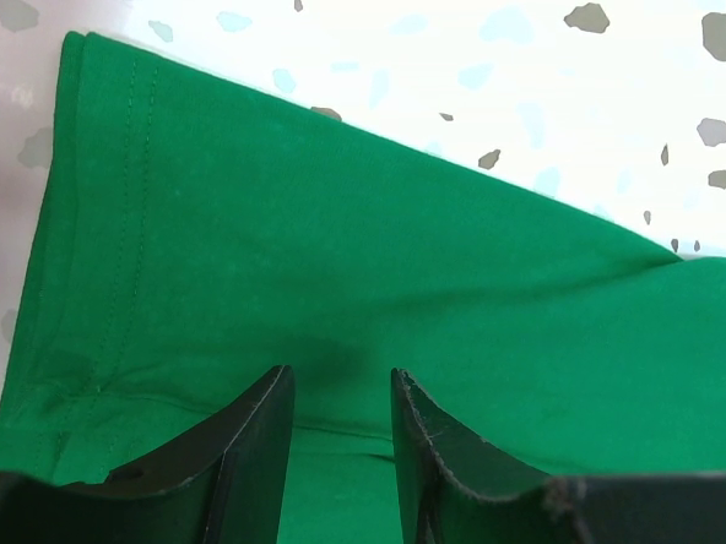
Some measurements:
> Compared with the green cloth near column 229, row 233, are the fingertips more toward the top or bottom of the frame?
bottom
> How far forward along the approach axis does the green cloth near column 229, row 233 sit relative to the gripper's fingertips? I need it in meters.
0.048
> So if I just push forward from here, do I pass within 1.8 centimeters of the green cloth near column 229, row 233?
no
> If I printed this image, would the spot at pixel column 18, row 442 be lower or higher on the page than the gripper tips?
lower
